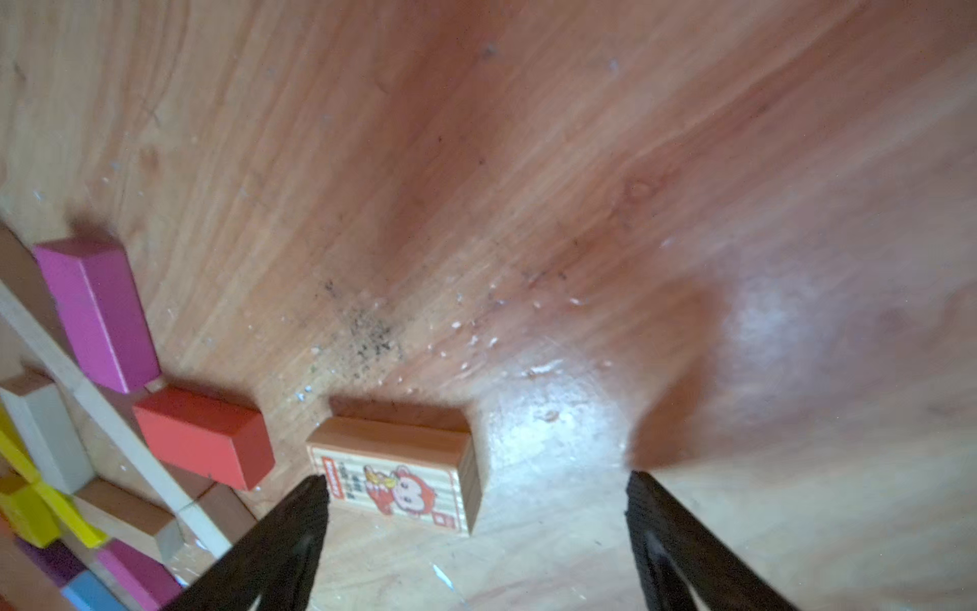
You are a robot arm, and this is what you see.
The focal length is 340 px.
Question: Longest side of the printed wood block near (395,469) — how long, in mm? Answer in a sentence.
Answer: I make the printed wood block near (395,469) about 63 millimeters.

Question: How wide is the red block near (208,436), for grasping purposes, in mm? Answer in a sentence.
Answer: I'd estimate 34 millimeters.

Question: What's the span of the red block near (208,436) along its longest direction, in mm? Answer in a sentence.
Answer: It comes to about 66 millimeters.

Question: Of the red block near (208,436) and the printed wood block near (395,469), which one is farther from the camera? Tell me briefly.
Answer: The red block, by depth.

